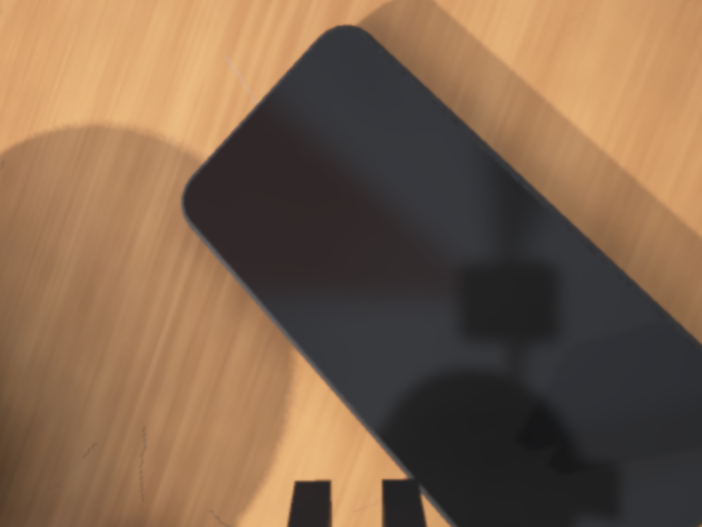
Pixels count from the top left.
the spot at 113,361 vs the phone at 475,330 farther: the spot at 113,361
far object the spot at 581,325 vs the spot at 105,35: the spot at 105,35
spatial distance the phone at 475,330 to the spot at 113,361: 0.110 m
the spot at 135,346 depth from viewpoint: 0.169 m
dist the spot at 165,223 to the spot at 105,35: 0.065 m
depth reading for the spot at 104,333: 0.173 m
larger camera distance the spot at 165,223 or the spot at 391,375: the spot at 165,223
